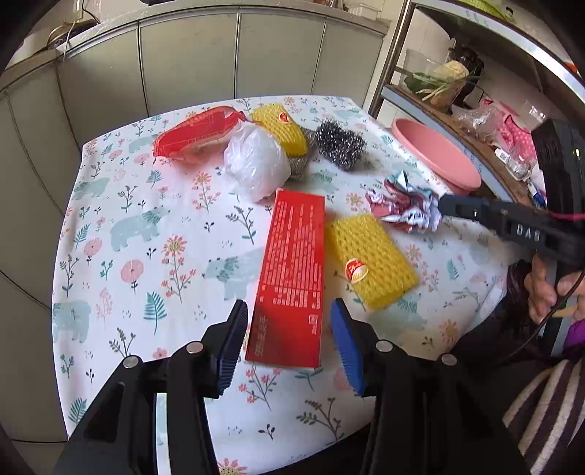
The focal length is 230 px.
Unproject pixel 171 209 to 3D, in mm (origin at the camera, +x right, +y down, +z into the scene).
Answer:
(-112, -37, 191)

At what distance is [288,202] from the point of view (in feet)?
0.580

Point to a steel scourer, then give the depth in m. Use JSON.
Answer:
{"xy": [340, 146], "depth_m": 0.237}

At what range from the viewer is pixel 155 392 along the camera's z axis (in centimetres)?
6.1

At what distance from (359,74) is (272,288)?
1.286 metres

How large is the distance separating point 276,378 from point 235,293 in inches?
2.58

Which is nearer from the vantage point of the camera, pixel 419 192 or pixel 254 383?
pixel 254 383

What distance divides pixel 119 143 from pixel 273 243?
0.302 metres

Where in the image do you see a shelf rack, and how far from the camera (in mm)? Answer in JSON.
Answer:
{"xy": [442, 120], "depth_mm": 432}

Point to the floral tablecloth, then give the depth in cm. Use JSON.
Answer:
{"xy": [146, 238], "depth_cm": 17.0}

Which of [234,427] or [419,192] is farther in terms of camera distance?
[419,192]

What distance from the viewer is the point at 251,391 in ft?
0.388

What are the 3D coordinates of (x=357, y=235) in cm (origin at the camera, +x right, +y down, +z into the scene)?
(5.4, -1.0, 17.9)

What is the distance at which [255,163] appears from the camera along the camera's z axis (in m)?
0.177

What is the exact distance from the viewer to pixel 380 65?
845 mm

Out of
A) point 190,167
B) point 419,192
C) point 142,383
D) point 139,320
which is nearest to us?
point 142,383

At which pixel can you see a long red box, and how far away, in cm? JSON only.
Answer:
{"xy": [293, 278], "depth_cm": 14.0}

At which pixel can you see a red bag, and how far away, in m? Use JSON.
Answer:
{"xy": [197, 132], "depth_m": 0.190}

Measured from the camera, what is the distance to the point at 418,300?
17.0 cm

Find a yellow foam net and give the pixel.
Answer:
(369,263)

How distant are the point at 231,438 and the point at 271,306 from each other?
0.298 ft

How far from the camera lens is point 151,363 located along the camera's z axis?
0.069 metres

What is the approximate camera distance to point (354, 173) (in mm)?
259
